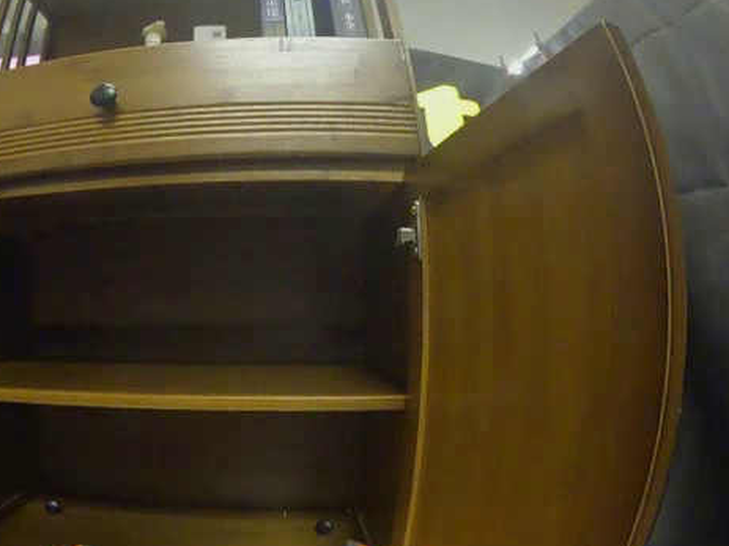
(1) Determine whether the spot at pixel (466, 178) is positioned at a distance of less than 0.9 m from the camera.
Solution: Yes
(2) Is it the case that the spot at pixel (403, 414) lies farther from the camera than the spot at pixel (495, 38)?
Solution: No
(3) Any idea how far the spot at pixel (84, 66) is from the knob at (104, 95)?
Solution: 0.068 m
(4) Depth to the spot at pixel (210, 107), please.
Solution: 0.432 m
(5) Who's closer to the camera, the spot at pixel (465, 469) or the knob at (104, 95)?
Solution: The spot at pixel (465, 469)
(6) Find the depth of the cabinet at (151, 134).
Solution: 0.417 m
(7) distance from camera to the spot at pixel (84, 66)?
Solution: 0.419 m
